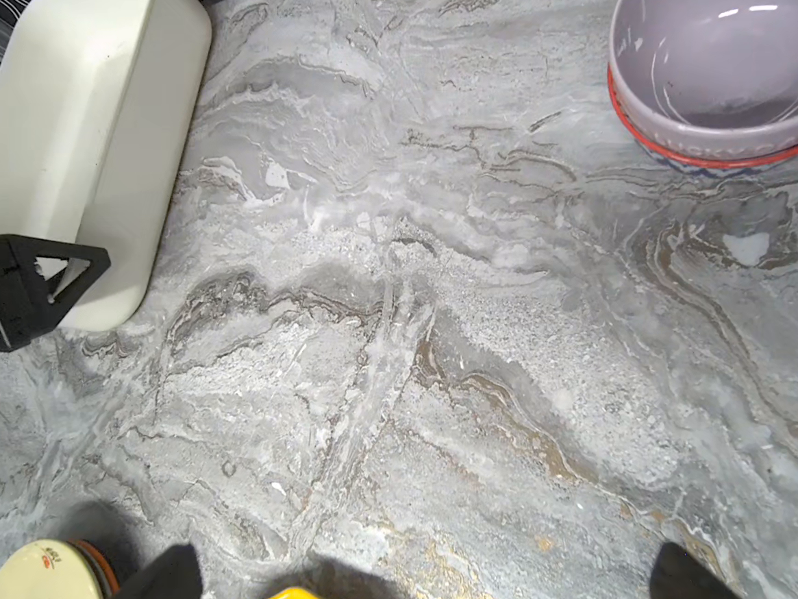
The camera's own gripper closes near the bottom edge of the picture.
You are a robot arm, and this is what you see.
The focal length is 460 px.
alignment move for the lilac bowl @ (764, 15)?
(a) 7.1 inches to the left / 4.2 inches up
(b) 7.1 inches to the right / 4.2 inches up
(c) 7.1 inches to the left / 4.2 inches down
(d) 7.1 inches to the right / 4.2 inches down
-> b
What is the remaining forward travel for the fingers to reach the lilac bowl @ (764, 15)?
(a) 5.3 inches
(b) 13.4 inches
(c) 3.3 inches
(d) 8.4 inches
-> d
